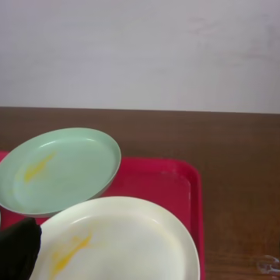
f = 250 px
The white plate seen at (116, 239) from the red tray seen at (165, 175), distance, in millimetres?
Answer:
139
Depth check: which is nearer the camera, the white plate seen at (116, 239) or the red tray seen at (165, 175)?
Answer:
white plate
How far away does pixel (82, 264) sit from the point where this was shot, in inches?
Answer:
10.7
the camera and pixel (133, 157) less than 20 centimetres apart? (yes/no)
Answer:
no
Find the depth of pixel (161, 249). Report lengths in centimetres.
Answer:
27.8
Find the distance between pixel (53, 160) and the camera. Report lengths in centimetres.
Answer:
42.7
